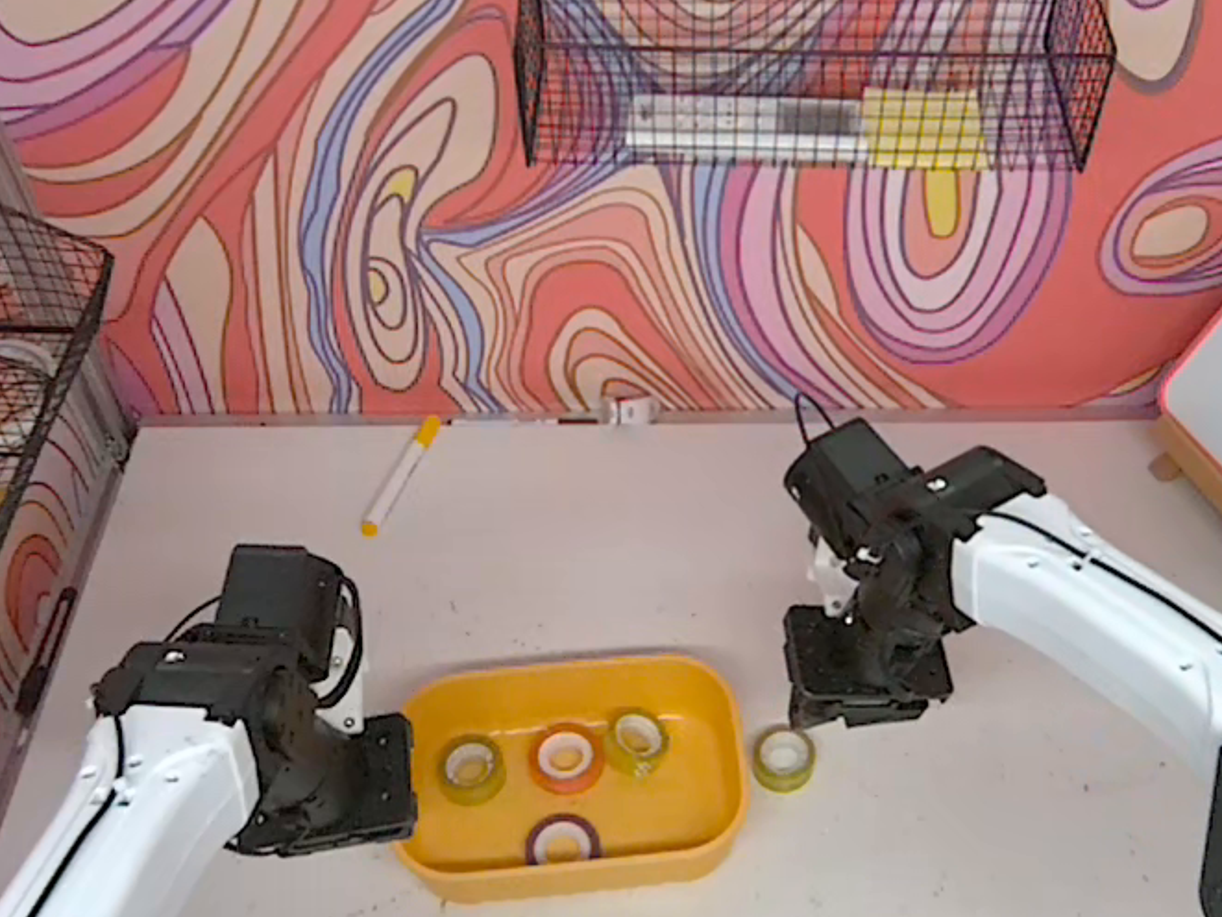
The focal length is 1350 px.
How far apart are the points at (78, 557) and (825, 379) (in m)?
0.681
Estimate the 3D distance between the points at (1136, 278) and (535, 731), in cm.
63.6
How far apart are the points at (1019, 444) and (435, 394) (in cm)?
52.8
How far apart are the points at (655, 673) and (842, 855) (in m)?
0.190
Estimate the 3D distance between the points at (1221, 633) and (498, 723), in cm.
58.0
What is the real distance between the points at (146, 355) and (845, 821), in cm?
73.8
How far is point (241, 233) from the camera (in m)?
1.115
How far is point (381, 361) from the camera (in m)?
1.215
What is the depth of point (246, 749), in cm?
58.9
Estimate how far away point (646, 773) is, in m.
0.985
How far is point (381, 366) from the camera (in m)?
1.223
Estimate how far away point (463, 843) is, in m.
0.967
